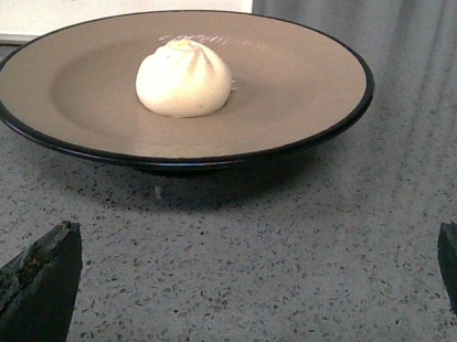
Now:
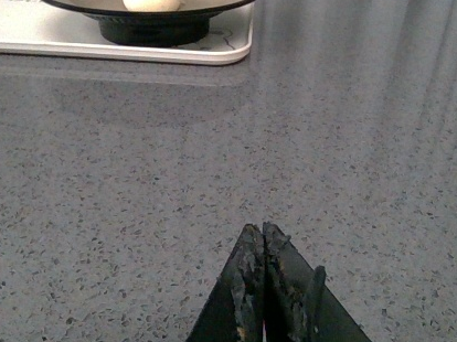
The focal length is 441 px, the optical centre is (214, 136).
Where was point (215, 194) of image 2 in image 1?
hidden
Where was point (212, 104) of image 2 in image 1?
hidden
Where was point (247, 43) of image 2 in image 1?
hidden
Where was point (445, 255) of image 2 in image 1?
[421, 213]
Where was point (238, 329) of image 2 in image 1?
on the gripper
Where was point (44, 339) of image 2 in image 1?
hidden
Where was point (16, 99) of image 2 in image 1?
hidden
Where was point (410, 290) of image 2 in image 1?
[388, 241]
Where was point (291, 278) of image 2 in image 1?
on the gripper
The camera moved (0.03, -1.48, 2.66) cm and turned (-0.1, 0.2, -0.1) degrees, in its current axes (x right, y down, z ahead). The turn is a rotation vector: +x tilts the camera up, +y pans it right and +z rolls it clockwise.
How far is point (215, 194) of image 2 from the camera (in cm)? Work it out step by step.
In image 1: hidden, so can't triangulate
Estimated depth ≈ 23.5 cm
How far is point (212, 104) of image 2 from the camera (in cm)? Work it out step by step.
In image 1: hidden, so can't triangulate
Estimated depth ≈ 32.9 cm
